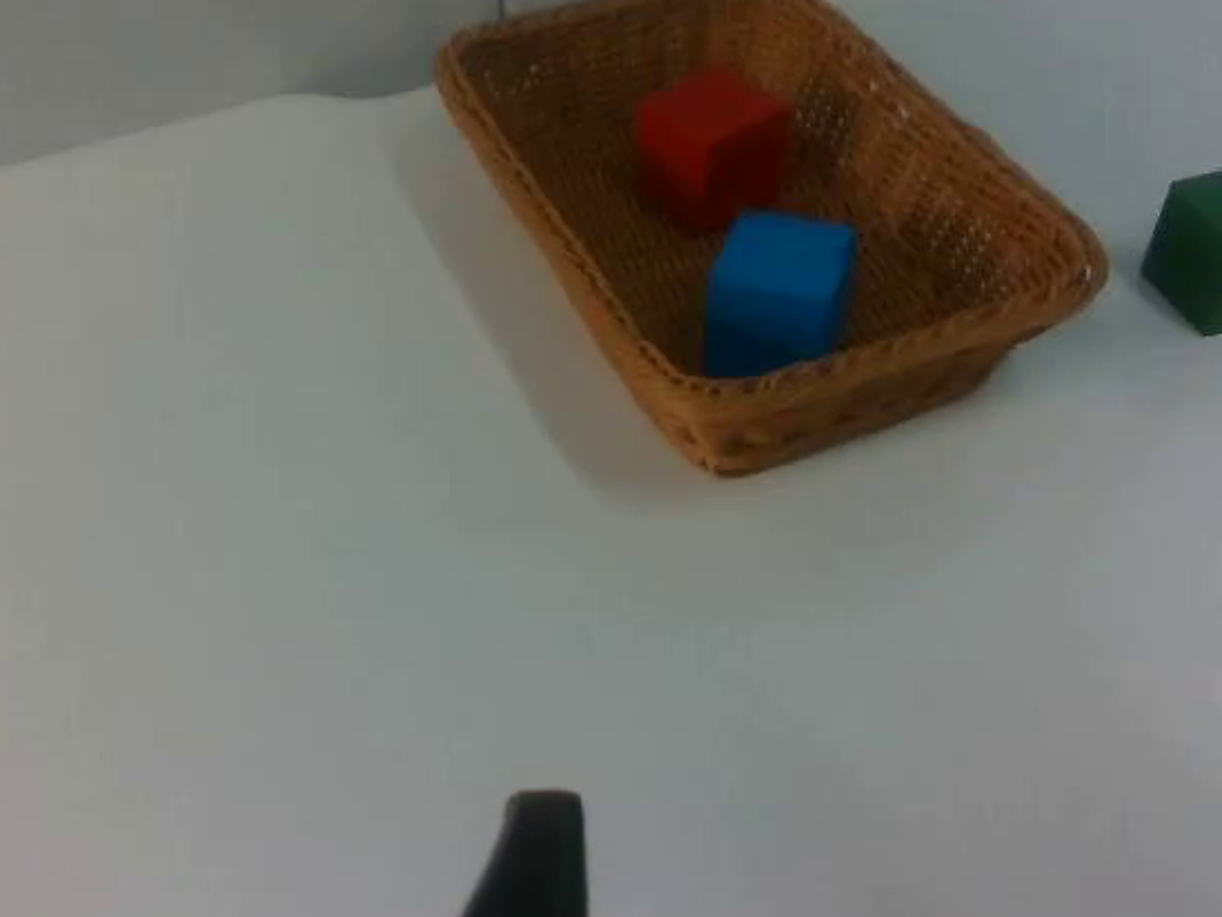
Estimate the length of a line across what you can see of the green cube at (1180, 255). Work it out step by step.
Actual size ≈ 5.8 cm
Endpoints: (1180, 181), (1180, 317)
Apparent size = 317 − 181 = 136 px
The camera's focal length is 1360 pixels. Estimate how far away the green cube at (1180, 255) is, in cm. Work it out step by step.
Depth = focal length × actual size ÷ apparent size = 1360 × 5.8 ÷ 136 = 58.0 cm
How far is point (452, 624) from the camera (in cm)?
50.5
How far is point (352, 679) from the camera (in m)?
0.491
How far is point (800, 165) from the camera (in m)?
0.672
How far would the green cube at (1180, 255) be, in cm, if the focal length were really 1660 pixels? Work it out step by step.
Depth = focal length × actual size ÷ apparent size = 1660 × 5.8 ÷ 136 = 70.8 cm
